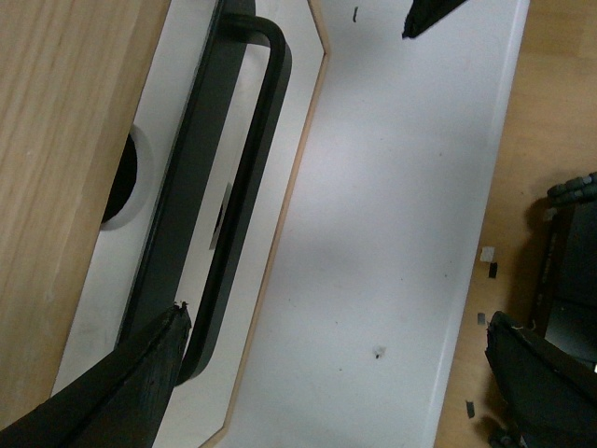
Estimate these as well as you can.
1. left/right distance from the fingertips to the handle at (x=238, y=178)
Give it in centimetres. Just the number. Use signs: + is left.
3.6
2. tcp to the handle at (x=238, y=178) along the approach axis, how far
Give it in centimetres. Just the number.
7.8
